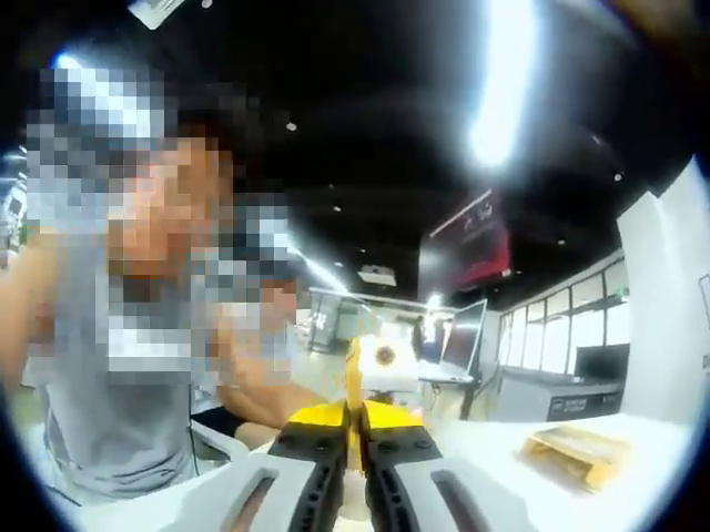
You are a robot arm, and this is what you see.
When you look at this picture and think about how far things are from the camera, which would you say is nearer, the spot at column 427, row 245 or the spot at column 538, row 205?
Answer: the spot at column 427, row 245
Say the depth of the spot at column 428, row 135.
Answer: approximately 1.67 meters
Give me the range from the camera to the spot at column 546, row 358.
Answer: approximately 3.16 meters
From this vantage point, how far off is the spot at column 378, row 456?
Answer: approximately 0.06 meters
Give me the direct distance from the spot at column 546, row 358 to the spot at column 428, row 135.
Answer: approximately 4.24 meters
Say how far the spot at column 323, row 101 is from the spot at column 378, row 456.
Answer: approximately 2.25 meters
